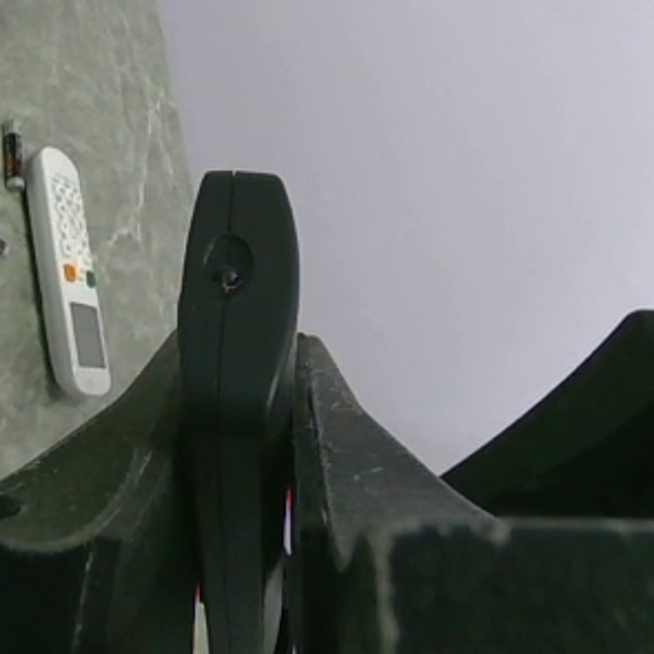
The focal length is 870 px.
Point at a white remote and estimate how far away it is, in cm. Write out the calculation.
Position in the image: (54, 185)
Edges: (47, 147), (84, 395)
Span in pixels = √((84 - 47)² + (395 - 147)²) = 251 px
Actual span ≈ 14.3 cm
Depth = focal length · actual span / span in pixels = 870 · 14.3 / 251 = 49.6 cm
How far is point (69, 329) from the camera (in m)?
0.470
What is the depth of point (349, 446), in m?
0.095
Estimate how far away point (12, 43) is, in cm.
53.2
